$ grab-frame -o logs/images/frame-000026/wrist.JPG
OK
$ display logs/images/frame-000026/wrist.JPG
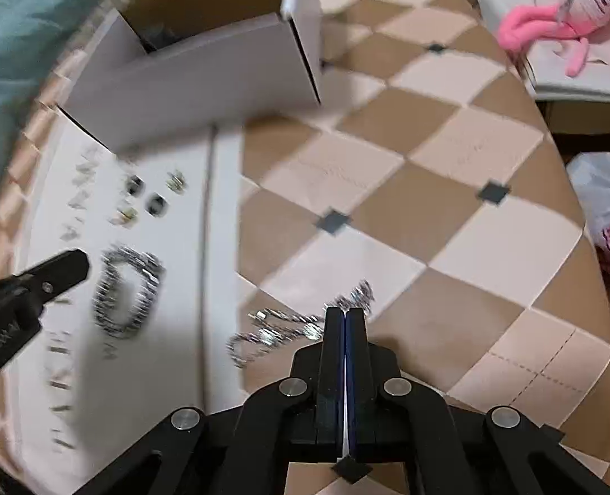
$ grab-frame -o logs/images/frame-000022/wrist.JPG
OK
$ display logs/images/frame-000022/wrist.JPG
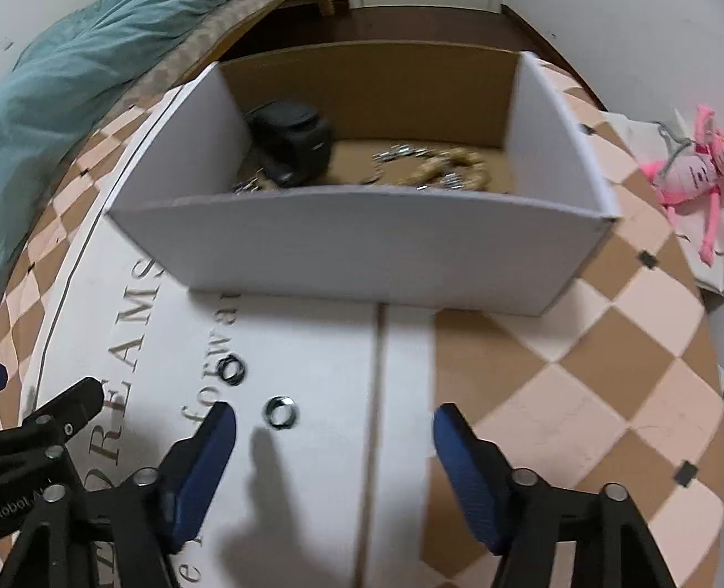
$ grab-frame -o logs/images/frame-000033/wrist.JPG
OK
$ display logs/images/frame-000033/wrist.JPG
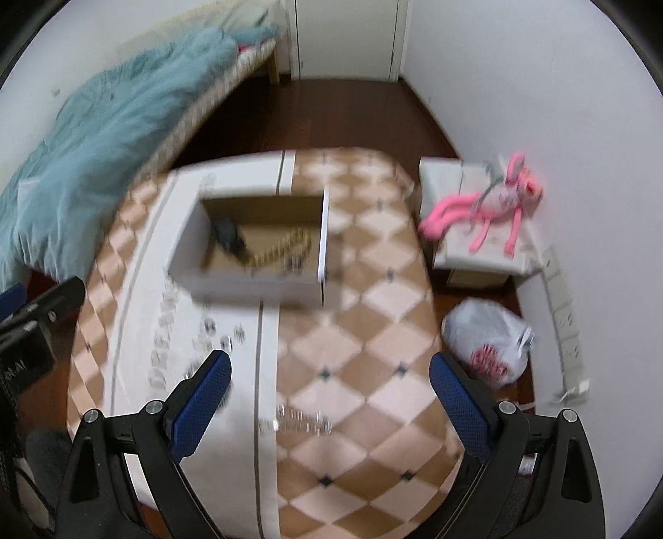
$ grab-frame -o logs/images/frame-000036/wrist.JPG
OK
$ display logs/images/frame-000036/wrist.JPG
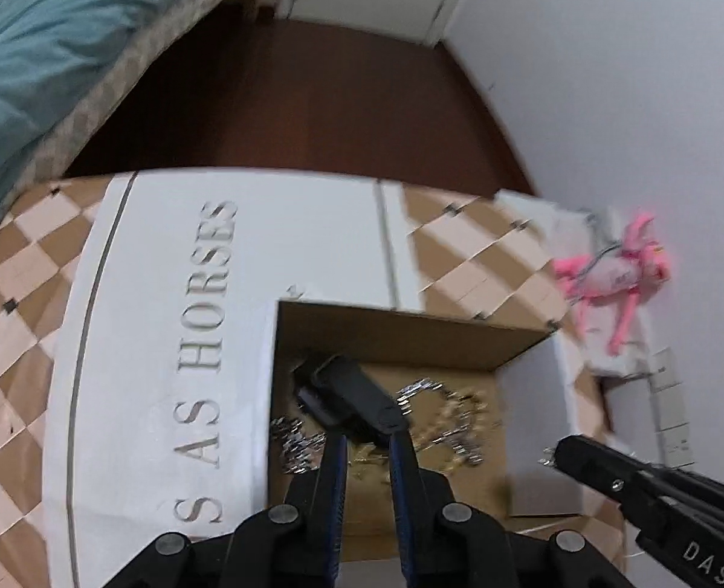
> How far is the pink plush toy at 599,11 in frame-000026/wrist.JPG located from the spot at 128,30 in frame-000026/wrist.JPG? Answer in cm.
About 76.4 centimetres apart.
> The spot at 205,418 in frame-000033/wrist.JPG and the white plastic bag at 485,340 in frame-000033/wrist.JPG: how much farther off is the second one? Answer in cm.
48.5 centimetres farther.
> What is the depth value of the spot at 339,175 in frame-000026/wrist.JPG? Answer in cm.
Depth: 18.2 centimetres.
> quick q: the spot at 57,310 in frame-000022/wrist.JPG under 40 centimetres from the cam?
Yep.
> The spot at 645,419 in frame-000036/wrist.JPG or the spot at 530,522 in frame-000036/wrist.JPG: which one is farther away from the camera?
The spot at 645,419 in frame-000036/wrist.JPG is farther.
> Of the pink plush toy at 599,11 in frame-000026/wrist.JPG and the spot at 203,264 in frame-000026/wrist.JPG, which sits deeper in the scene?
I'd go with the pink plush toy at 599,11 in frame-000026/wrist.JPG.
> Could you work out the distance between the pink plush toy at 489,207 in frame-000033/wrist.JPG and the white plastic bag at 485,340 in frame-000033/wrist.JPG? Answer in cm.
My estimate is 39.3 centimetres.
